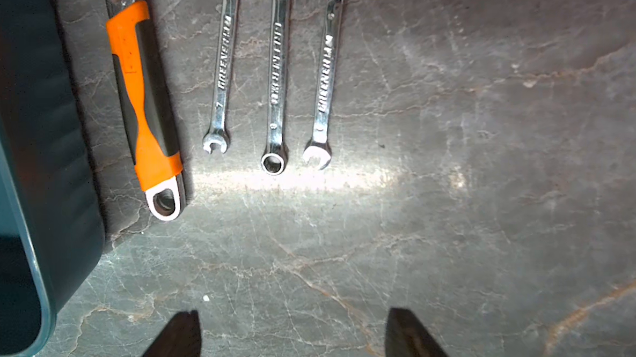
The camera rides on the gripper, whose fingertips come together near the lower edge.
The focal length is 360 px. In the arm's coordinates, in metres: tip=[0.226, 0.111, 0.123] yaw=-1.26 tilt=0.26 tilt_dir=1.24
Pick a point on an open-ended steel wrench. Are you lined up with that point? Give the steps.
Open-ended steel wrench: pixel (317, 155)
Spot straight below the gripper: (334, 160)
Offset right in the picture ≈ -0.010 m
Offset up in the picture ≈ 0.002 m
Picture right, in the arm's axes = (cos(yaw), sin(yaw)) = (cos(-1.26), sin(-1.26)) = (0.306, -0.952)
Picture up, in the arm's axes = (-sin(yaw), cos(yaw)) = (0.952, 0.306)
Move = offset right × picture right + offset up × picture up = -0.010 × (0.306, -0.952) + 0.002 × (0.952, 0.306) = (-0.001, 0.010) m
New position = tip + move = (0.226, 0.111) + (-0.001, 0.010) = (0.225, 0.121) m
Length of the move = √((-0.001)² + 0.010²) = 0.010 m
Lined up (within 0.02 m)? 0.010 < 0.02, so yes
